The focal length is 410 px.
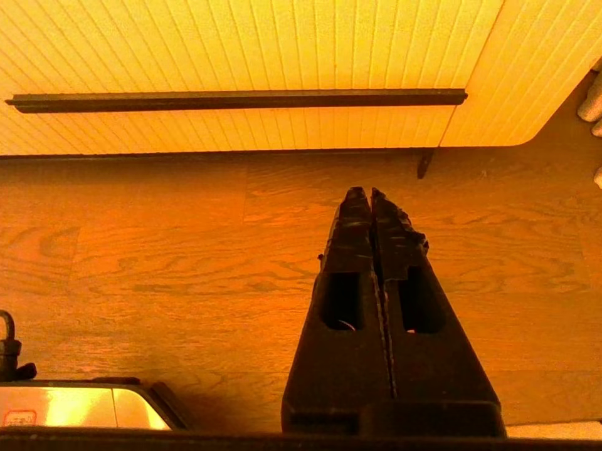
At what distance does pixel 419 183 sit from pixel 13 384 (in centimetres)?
66.2

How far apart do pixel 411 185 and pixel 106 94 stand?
51.8cm

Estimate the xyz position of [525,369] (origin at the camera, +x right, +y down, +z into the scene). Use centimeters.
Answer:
(36.3, 23.4, 62.0)

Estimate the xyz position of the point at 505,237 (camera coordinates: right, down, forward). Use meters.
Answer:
(0.370, 0.022, 0.701)

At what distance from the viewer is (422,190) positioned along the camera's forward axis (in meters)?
0.750

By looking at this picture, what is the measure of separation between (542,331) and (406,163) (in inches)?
14.98

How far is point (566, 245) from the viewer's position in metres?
0.681

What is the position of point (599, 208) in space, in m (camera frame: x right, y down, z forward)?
(0.550, -0.032, 0.698)

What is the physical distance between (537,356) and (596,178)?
1.184 feet

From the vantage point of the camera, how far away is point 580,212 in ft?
2.298

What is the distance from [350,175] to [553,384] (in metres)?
0.494

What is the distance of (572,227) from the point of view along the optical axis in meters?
0.691

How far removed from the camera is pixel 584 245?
67.7cm

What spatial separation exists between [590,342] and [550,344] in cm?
6.6

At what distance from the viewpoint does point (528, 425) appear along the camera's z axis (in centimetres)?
58.9

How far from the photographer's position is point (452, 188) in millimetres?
745

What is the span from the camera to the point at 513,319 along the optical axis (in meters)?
0.650

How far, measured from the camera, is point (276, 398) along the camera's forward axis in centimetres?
61.1
